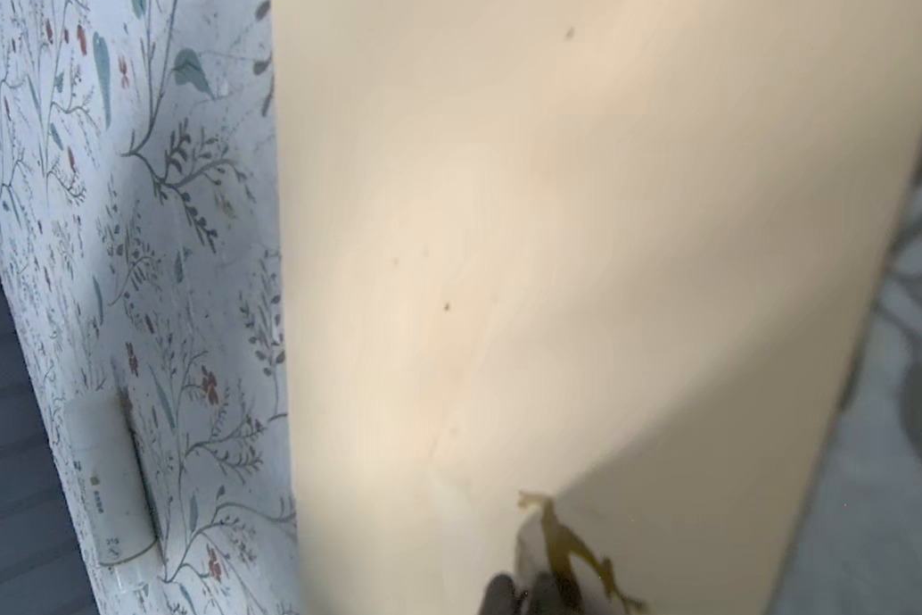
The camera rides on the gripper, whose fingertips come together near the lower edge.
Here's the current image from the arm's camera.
What forward advance puts the fingertips level with the small white stick? No need to be exact. Tell me briefly. -> 161 millimeters in the pointing direction.
left/right distance from the fingertips to the small white stick
No need to be exact. Tell me briefly. -> Roughly 200 millimeters left.
